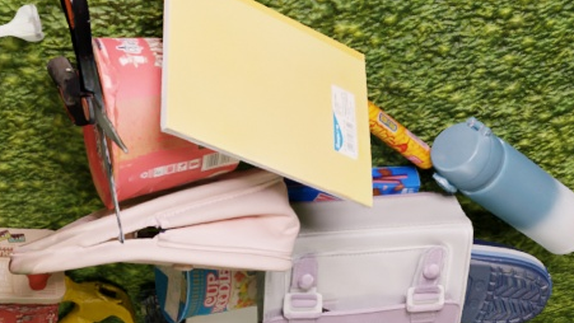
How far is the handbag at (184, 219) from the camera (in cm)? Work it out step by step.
Opposite edges: (14, 248), (293, 244)
Real size: about 23.9 cm
Apparent size = sqrt((293 - 14)^2 + (248 - 244)^2) = 279 px
Focal length: about 1170 px
Depth = focal length * real size / apparent size = 1170 * 23.9 / 279 = 100.2 cm
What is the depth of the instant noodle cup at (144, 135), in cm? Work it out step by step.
Opposite edges: (109, 37), (109, 207)
Real size: about 13.5 cm
Apparent size = 207 - 37 = 170 px
Depth = focal length * real size / apparent size = 1170 * 13.5 / 170 = 92.9 cm
